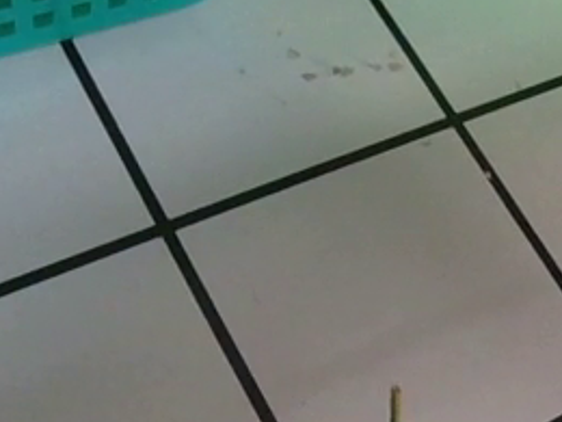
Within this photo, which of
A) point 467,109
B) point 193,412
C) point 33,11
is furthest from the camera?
point 467,109

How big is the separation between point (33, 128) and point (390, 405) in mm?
127

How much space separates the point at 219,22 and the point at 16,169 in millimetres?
80

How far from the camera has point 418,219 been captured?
0.26 metres

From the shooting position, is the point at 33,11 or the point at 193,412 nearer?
the point at 193,412

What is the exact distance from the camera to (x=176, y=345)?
0.23 meters

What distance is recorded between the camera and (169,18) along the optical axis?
0.930 feet

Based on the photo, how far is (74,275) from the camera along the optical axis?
9.28 inches

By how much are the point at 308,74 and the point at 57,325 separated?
0.11 metres

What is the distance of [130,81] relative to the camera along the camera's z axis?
10.61 inches

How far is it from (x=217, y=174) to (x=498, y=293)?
89 millimetres

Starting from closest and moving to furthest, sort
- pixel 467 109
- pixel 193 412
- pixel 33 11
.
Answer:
pixel 193 412
pixel 33 11
pixel 467 109

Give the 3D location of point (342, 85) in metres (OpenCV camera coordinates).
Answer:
(0.020, -0.039, 0.279)

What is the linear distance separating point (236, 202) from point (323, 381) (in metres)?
0.06

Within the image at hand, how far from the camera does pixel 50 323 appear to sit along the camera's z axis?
0.748 feet

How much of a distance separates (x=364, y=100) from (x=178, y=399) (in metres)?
0.11

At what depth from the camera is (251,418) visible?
221 millimetres

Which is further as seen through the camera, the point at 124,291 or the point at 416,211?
the point at 416,211

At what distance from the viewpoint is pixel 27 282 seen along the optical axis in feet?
0.77

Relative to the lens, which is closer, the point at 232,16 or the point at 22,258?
the point at 22,258

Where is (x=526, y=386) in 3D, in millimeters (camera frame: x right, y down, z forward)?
(70, 49, 234)

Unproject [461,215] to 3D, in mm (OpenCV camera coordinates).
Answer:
(55, 1, 260)

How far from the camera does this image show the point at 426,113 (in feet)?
0.91
